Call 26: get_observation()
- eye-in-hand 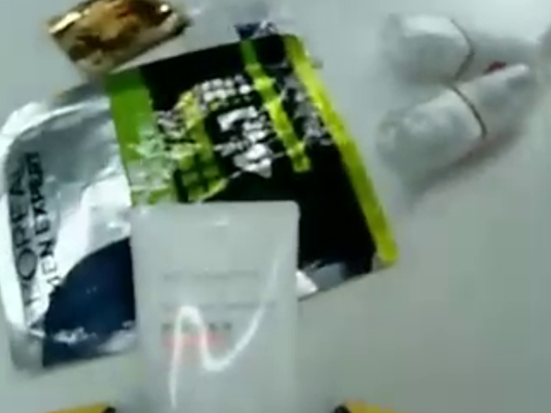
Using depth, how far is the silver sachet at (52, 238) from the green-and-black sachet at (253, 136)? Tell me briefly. I'd say 92 mm.
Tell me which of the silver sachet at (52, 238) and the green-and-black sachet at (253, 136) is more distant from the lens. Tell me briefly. I'd go with the green-and-black sachet.
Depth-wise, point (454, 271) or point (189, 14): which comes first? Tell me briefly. Point (454, 271).
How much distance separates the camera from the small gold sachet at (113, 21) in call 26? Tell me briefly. It's about 167 mm away.
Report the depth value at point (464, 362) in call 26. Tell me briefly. It's 135 mm away.
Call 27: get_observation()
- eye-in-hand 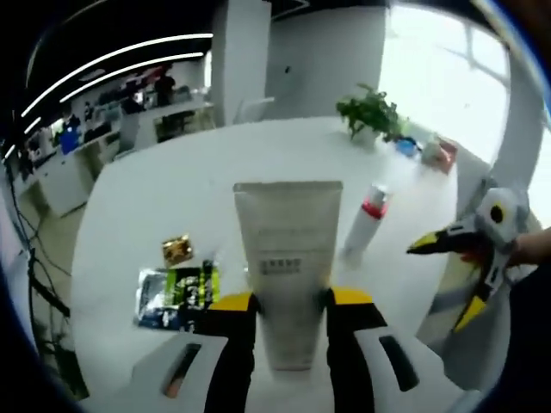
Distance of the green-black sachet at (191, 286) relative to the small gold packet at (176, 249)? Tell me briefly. approx 93 mm
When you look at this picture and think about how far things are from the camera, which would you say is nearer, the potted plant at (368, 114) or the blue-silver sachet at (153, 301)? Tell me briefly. the blue-silver sachet
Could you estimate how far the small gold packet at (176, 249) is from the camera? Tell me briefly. Its depth is about 315 mm.
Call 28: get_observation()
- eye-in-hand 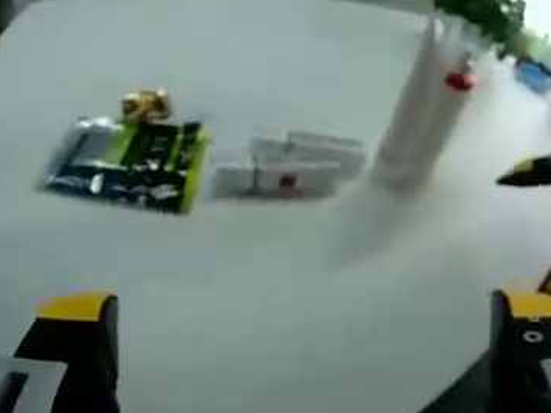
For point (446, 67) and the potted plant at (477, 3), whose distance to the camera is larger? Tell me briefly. Farther: the potted plant at (477, 3)
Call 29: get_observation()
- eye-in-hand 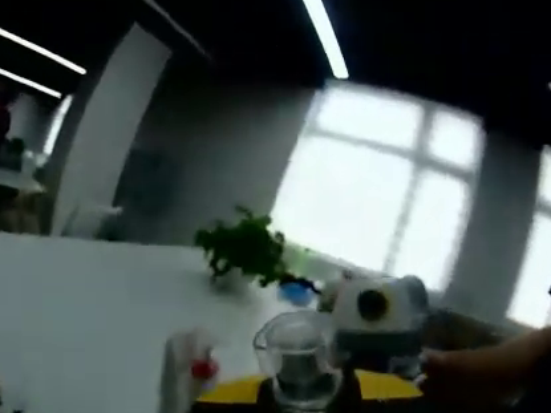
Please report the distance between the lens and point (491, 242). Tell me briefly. Looks like 1979 mm.
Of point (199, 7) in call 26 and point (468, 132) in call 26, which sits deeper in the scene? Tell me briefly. Point (199, 7) in call 26 is further away.
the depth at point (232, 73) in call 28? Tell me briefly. Its depth is about 481 mm.
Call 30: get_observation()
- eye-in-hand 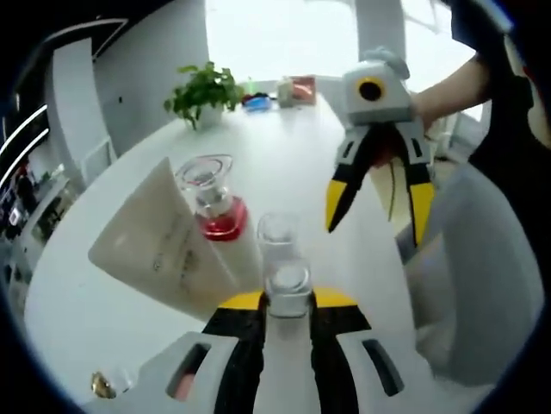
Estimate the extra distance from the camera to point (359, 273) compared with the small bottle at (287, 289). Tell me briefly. That's about 124 mm.
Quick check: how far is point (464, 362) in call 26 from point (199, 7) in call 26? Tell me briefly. 222 mm or so.
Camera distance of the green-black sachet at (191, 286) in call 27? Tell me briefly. The depth is 260 mm.
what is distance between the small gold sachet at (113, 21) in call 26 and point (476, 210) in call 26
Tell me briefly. I get 211 mm.
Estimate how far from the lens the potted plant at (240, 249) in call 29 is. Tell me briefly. About 1075 mm.
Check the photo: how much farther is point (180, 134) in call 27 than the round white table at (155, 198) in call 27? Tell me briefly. Roughly 2413 mm.
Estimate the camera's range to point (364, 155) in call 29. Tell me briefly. The depth is 2583 mm.
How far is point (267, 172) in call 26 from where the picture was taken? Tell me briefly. That's 145 mm.
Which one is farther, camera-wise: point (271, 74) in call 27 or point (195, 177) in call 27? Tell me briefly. Point (271, 74) in call 27 is more distant.
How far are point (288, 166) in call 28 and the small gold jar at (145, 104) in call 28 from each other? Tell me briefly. 211 mm or so.
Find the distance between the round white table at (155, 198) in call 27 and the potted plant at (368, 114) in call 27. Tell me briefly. The distance is about 967 mm.
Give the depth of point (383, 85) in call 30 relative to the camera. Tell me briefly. Looks like 122 mm.
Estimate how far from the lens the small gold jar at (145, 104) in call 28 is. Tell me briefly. Somewhere near 377 mm.
